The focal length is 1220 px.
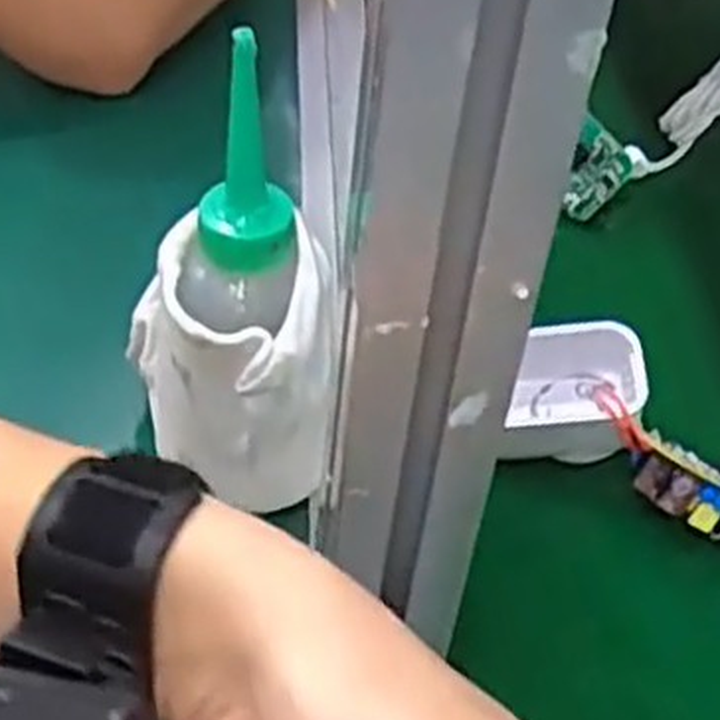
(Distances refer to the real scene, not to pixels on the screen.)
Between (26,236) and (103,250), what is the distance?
4.4 cm

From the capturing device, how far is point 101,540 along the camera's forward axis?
27.0cm

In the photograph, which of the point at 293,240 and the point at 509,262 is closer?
the point at 509,262

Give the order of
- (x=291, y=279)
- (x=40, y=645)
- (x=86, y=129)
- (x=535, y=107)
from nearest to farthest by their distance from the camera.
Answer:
(x=535, y=107)
(x=40, y=645)
(x=291, y=279)
(x=86, y=129)

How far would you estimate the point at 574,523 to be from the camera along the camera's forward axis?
1.541 feet

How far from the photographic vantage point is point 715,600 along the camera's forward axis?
44.4 cm

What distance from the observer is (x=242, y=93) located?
1.158 feet

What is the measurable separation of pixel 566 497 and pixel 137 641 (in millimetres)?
247

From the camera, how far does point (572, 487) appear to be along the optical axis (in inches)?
18.75

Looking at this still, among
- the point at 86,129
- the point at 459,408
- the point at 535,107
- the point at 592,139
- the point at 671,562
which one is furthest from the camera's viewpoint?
the point at 86,129

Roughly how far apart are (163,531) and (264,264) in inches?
5.03

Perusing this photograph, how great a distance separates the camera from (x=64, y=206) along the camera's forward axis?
2.175 feet

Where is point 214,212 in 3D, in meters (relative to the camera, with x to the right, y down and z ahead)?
(-0.046, -0.046, 0.380)

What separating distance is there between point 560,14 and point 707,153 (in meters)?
0.453

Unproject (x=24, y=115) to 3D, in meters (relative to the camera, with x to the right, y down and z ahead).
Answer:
(-0.174, -0.126, 0.630)

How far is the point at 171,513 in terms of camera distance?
0.893 ft

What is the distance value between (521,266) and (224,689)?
0.371 ft

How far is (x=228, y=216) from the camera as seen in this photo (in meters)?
0.378

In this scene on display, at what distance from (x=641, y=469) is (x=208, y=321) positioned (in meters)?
0.172

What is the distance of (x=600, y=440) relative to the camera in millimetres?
469

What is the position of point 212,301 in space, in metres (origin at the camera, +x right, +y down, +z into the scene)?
(-0.047, -0.018, 0.381)

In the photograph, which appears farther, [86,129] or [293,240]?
[86,129]
